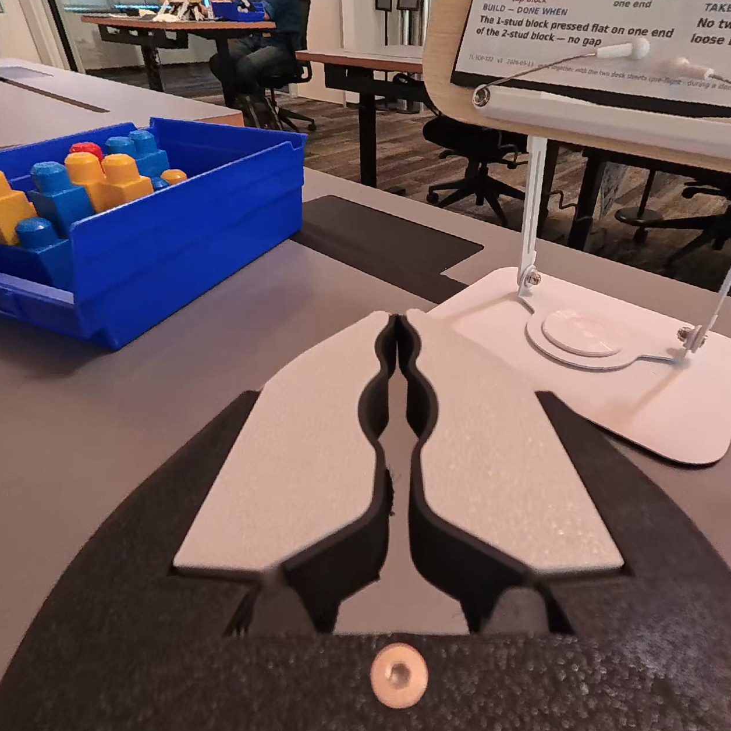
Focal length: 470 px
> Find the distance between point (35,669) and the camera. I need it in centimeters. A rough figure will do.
6 cm.
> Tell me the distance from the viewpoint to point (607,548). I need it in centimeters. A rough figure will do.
6 cm.
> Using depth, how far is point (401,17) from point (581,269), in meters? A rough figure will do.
5.45 m.
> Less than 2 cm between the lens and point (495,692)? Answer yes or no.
No.
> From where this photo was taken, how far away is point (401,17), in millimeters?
4643 mm.
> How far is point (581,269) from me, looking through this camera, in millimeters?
459 mm.
